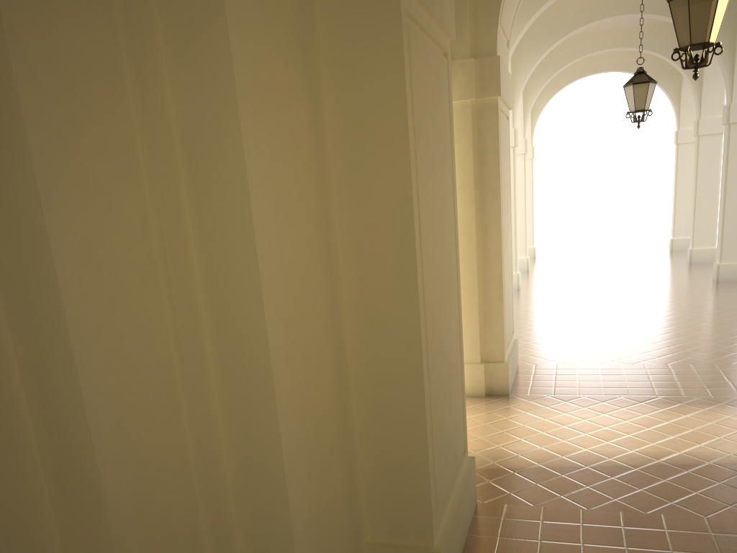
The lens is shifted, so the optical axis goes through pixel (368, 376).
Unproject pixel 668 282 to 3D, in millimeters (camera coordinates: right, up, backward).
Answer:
(7470, 2348, -15668)

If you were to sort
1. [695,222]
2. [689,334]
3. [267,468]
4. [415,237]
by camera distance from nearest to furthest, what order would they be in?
[267,468]
[415,237]
[689,334]
[695,222]

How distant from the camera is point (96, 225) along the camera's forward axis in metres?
2.24

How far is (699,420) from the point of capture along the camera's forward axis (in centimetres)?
673

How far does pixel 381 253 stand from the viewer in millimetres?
3528

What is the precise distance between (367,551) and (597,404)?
4.47m

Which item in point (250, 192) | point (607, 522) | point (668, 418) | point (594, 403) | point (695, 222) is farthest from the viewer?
point (695, 222)

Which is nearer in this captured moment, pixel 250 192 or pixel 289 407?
pixel 250 192

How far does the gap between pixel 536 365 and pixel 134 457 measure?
773 centimetres

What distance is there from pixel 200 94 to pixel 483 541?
11.8 ft

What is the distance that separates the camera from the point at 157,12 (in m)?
2.50

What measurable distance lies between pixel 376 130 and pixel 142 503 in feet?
7.26

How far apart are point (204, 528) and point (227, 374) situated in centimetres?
72

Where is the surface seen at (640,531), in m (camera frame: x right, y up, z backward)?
(2.04, -1.15, -4.72)

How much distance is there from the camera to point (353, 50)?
3.27 m

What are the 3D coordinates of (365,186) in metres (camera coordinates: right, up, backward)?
(-0.02, 1.04, -3.45)

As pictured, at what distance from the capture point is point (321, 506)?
336 centimetres

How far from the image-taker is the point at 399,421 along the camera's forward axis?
12.4 ft

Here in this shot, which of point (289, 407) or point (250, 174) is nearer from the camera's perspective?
point (250, 174)

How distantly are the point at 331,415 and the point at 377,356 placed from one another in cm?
47

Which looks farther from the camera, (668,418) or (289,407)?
(668,418)

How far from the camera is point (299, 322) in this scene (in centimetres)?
308

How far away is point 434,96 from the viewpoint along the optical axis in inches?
154
